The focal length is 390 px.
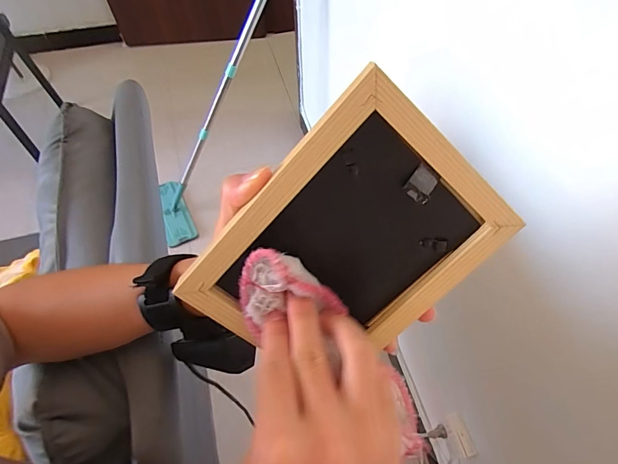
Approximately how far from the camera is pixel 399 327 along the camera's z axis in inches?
8.95

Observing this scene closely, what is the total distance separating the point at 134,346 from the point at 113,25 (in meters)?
2.216

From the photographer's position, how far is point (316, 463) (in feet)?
0.490

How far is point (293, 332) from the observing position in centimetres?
19.8

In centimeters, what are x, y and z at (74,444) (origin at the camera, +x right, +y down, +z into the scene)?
(-17.7, 16.2, 31.0)

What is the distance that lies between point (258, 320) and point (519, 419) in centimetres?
92.8

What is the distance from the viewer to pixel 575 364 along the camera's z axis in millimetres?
792

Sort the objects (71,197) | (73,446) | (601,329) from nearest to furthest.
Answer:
(73,446), (71,197), (601,329)

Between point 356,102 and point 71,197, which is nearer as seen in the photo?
point 356,102

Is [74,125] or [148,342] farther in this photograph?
[74,125]

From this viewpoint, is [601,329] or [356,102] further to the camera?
[601,329]

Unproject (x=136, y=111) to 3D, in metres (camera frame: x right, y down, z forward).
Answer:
(-0.208, -0.147, 0.491)

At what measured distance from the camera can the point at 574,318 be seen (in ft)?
2.605

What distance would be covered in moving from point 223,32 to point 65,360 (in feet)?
7.055

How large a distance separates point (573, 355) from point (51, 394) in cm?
92.0

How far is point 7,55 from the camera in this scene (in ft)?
5.231

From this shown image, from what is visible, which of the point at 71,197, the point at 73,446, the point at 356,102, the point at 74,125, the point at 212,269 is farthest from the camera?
the point at 74,125

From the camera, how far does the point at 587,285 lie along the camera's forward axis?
777 millimetres

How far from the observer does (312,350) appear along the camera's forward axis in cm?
18.9

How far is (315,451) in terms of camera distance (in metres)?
0.152

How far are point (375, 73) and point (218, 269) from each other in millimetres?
128

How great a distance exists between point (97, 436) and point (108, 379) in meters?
0.043

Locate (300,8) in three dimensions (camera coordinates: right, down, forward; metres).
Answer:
(-0.025, -0.793, 1.382)
